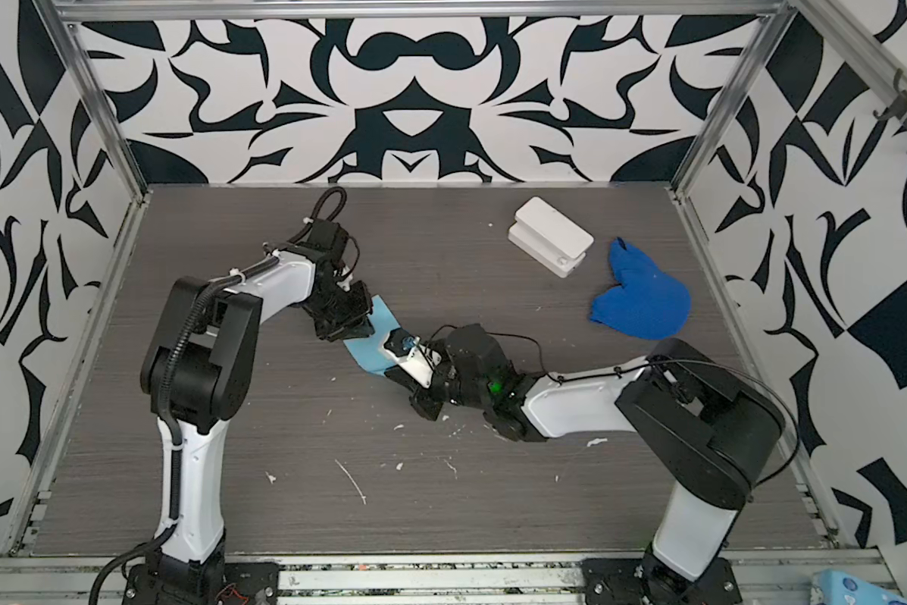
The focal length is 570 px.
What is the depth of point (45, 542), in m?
0.805
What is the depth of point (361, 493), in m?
0.839
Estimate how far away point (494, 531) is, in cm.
81.1
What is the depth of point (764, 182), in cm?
102.8
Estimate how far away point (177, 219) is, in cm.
123.7
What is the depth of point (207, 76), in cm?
107.5
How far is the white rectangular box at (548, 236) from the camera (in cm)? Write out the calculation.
Real size ≈ 15.8 cm
Edges: (513, 212), (584, 260)
Size in the image = sqrt((584 - 513)^2 + (260 - 212)^2) = 86 px
Depth = focal length * real size / size in the image = 570 * 15.8 / 86 = 104.7 cm
